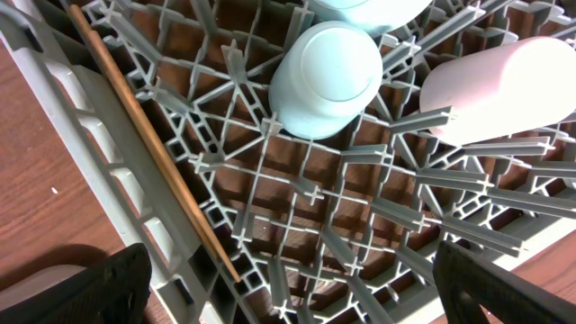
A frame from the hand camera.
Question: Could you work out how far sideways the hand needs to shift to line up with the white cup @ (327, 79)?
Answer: right by 2.4 cm

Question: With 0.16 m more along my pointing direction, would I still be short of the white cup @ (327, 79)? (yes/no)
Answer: no

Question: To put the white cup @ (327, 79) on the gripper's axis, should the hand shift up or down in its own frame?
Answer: up

